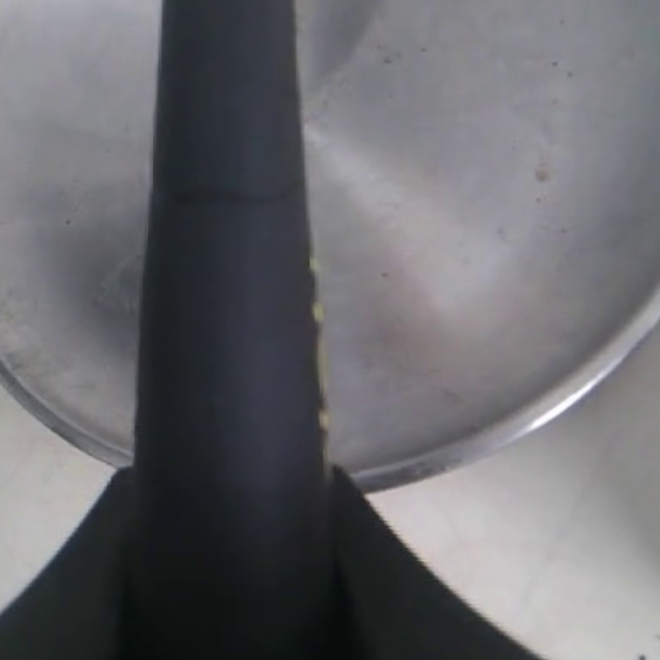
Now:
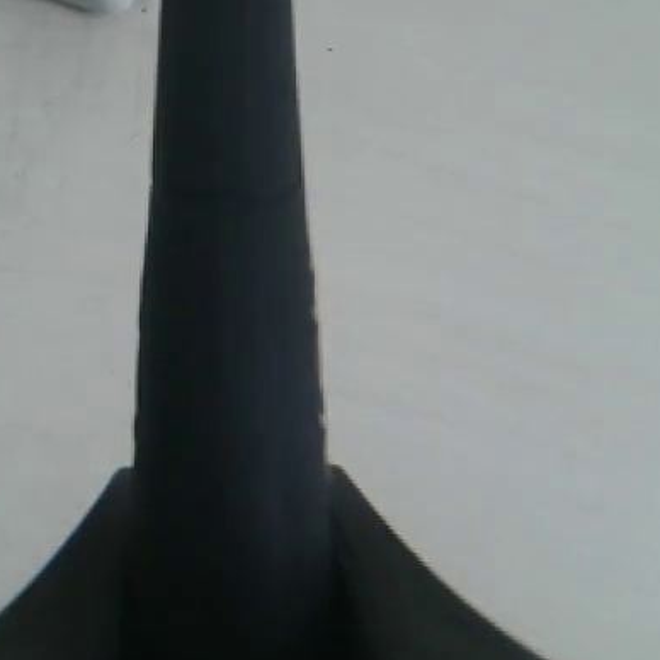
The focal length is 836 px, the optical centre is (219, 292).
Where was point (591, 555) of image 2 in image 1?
out of view
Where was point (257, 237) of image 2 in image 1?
moved
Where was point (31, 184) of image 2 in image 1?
out of view
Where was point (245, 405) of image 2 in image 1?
moved
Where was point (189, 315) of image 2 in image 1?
moved
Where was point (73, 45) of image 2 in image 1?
out of view
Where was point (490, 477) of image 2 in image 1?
out of view
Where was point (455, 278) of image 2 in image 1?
out of view
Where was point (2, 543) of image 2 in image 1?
out of view
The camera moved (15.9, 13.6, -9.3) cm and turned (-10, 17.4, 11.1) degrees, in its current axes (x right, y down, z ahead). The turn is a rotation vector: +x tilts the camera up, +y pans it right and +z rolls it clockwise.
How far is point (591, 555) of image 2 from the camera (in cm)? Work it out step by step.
Same point in image 1: out of view, so can't triangulate
Depth: about 25.0 cm
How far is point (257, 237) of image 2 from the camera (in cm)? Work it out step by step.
Same point in image 1: it moved, so can't triangulate
Depth: about 9.4 cm
